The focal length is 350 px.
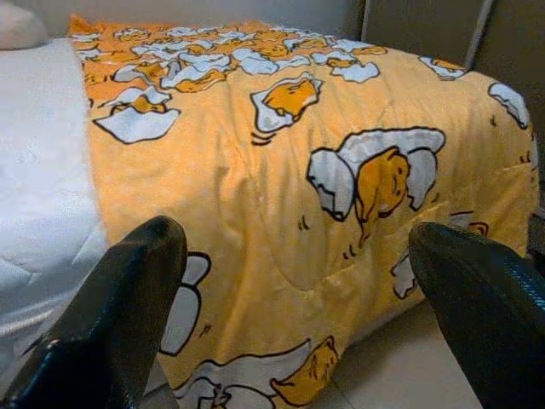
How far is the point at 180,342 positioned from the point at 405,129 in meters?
0.482

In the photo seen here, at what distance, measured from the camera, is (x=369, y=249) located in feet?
1.861

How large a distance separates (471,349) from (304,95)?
0.572 metres

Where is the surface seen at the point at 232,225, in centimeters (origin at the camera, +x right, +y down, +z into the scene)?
(-5.2, 2.8, 43.9)

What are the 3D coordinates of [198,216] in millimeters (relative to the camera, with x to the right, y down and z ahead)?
(-92, 16, 421)

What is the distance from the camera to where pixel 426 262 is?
0.303ft

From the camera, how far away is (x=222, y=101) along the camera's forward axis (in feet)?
1.905

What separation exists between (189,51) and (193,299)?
2.359 feet

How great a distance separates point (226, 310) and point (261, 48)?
734 millimetres

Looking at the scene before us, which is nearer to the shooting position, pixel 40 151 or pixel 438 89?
pixel 40 151

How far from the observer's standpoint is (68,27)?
1209 mm

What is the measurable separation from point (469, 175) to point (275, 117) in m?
0.402

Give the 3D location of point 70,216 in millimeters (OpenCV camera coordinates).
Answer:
(-232, 14, 389)

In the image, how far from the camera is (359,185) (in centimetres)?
52.1

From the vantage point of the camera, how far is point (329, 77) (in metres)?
0.703

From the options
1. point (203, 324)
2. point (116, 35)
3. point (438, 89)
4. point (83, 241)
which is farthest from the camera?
point (116, 35)

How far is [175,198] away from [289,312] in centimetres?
23.0

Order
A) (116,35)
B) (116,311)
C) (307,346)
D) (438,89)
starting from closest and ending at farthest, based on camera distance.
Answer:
1. (116,311)
2. (307,346)
3. (438,89)
4. (116,35)

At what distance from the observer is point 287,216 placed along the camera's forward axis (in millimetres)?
465

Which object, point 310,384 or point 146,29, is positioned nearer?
point 310,384

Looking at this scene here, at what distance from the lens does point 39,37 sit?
3.449 ft

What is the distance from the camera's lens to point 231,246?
1.448 feet

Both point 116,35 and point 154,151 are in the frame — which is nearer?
point 154,151
